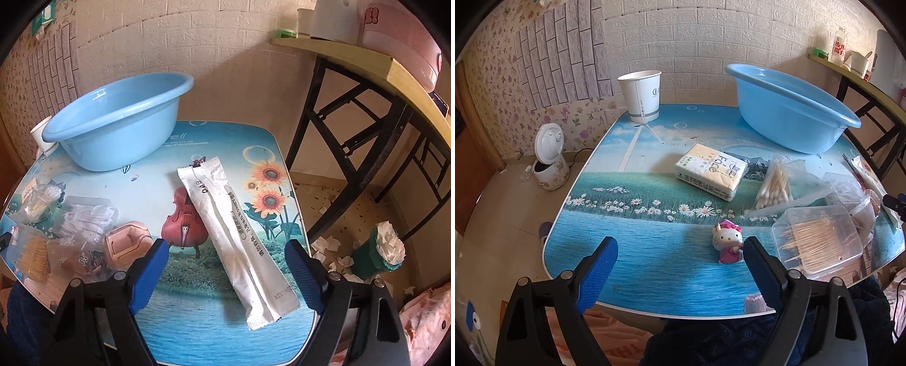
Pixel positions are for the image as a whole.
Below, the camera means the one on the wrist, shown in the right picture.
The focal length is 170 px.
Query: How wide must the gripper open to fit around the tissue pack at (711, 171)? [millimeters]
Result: 64mm
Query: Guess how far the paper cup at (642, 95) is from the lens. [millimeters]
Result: 244mm
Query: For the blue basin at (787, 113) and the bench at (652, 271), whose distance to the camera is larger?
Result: the blue basin
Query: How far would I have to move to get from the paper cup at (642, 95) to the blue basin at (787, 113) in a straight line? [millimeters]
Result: 216mm
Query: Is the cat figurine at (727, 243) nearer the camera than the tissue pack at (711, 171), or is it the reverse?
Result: the cat figurine
